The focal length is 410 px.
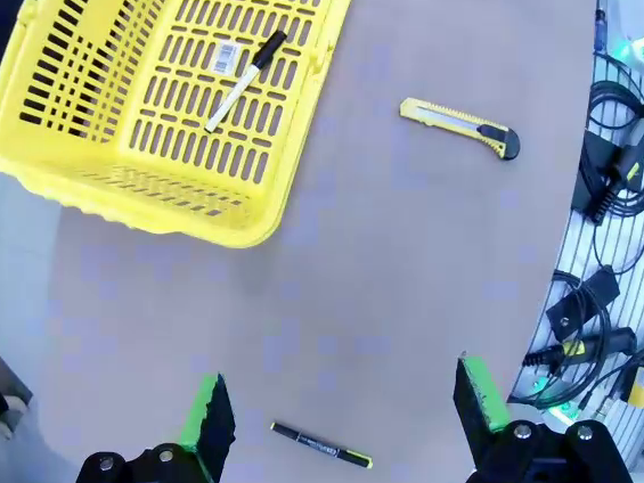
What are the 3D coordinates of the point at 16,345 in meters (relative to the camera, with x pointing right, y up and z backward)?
(-1.272, -0.430, -1.348)

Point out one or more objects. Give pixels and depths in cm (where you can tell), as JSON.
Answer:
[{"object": "basket", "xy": [146, 188]}, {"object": "black cap", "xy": [270, 49], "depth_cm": 40.4}]

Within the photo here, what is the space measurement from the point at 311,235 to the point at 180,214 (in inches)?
8.14

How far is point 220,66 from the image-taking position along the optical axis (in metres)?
0.417

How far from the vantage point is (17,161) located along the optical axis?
0.811 feet

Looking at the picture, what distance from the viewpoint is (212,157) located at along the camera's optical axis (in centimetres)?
43.0

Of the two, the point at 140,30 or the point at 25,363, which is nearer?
the point at 140,30

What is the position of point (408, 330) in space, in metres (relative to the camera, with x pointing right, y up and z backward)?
(0.097, -0.099, -0.446)

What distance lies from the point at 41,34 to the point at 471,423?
15.19 inches

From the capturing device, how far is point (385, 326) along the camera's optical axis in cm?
44.6

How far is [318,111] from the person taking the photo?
0.430 meters

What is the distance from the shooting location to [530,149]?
435mm

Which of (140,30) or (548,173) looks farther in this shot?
(548,173)

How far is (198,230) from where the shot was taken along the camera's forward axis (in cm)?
24.5

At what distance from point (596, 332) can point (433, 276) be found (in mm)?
386

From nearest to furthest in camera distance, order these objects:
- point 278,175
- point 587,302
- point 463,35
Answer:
point 278,175 → point 463,35 → point 587,302

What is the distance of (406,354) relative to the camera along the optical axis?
448 millimetres

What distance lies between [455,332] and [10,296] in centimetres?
168.2
